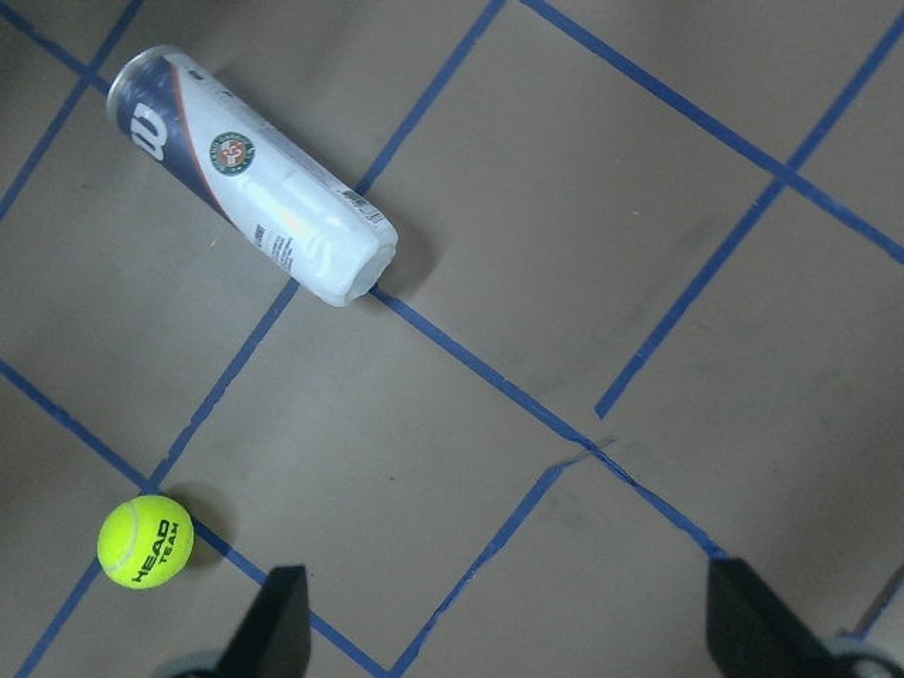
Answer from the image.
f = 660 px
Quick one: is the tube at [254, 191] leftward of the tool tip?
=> Yes
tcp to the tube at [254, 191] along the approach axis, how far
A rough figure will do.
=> 11 inches
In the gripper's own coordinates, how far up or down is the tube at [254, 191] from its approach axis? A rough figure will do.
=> Up by 5 inches
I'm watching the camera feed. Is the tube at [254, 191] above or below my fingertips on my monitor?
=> Above
